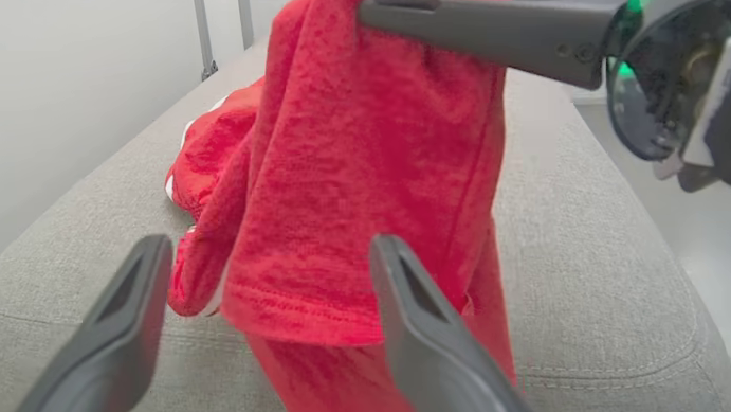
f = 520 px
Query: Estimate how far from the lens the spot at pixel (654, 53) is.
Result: It's about 142 mm away.
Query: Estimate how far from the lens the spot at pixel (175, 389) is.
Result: It's about 309 mm away.
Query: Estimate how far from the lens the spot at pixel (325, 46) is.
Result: It's about 183 mm away.
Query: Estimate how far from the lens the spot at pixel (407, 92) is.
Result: It's about 185 mm away.
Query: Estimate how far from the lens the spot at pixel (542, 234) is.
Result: It's about 362 mm away.
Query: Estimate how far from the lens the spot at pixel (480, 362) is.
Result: It's about 72 mm away.
